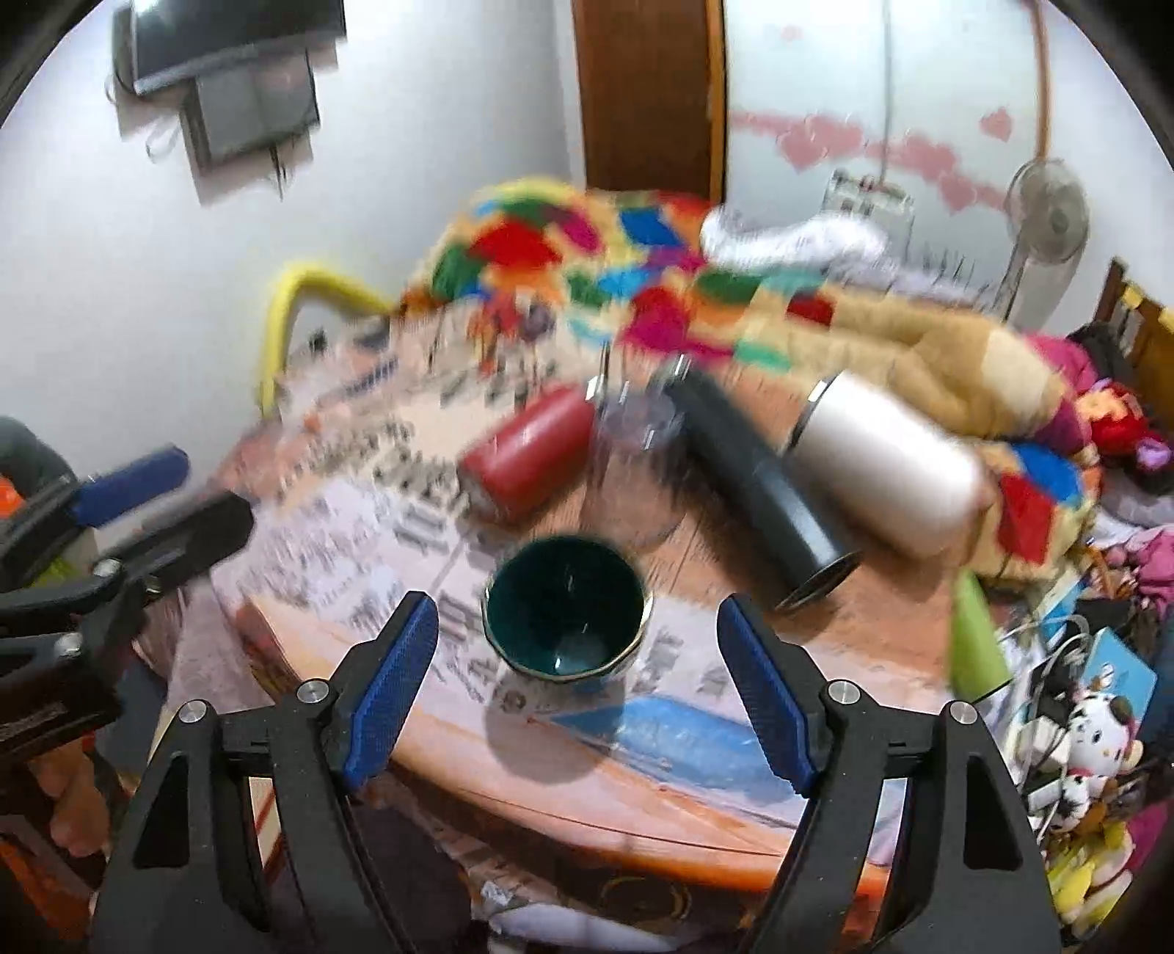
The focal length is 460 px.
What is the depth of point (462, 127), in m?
1.499
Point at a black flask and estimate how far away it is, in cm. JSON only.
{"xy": [763, 483], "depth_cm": 25.8}
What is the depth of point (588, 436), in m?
0.329
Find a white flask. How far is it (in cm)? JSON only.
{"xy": [891, 470], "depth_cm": 24.3}
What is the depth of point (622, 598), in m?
0.217
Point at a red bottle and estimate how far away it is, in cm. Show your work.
Pixel: (531, 458)
Edge pixels: (512, 417), (568, 486)
Apparent size = sqrt((568 - 512)**2 + (486 - 417)**2) = 89 px
Actual size ~ 6.5 cm
Distance = focal length * actual size / apparent size = 460 * 6.5 / 89 = 33.6 cm
